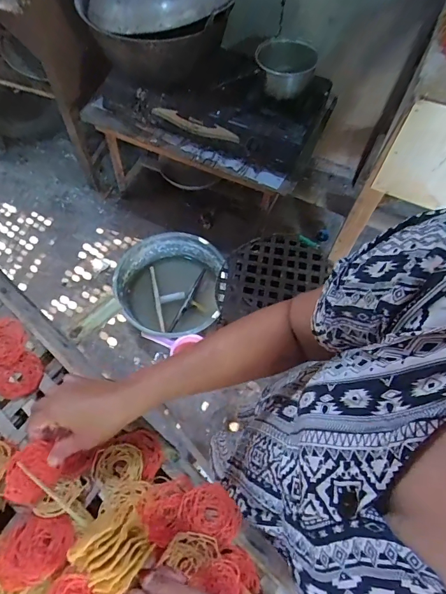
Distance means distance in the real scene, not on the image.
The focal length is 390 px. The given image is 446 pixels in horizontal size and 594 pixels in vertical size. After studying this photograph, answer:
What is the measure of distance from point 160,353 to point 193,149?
29.73 inches

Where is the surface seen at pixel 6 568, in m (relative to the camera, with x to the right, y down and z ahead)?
(-0.228, 0.286, 0.411)

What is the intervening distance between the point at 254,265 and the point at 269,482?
0.962 meters

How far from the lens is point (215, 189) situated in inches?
67.01

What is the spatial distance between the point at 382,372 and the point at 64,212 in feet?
5.752

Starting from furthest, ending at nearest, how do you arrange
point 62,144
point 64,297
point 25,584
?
point 62,144, point 64,297, point 25,584

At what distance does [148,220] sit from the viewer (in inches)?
70.25

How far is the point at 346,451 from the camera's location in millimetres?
316

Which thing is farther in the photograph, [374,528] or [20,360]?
[20,360]

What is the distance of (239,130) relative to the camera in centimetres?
122.2

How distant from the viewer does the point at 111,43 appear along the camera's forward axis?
3.743 ft

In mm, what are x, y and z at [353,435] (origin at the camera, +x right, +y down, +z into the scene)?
(106, 112, 316)

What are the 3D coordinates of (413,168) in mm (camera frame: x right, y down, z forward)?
(443, -299, 911)

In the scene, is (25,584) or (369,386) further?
(25,584)

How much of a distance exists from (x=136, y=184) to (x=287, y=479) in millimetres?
1613

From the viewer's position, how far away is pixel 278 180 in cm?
126.1

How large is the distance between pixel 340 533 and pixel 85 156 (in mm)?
1793

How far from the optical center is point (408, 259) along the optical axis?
0.932ft

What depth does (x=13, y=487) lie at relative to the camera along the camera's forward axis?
16.89 inches

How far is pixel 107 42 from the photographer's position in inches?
45.22

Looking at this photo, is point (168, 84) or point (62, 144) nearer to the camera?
point (168, 84)

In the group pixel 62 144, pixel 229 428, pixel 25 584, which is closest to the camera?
pixel 25 584

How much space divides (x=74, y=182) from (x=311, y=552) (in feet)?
6.594
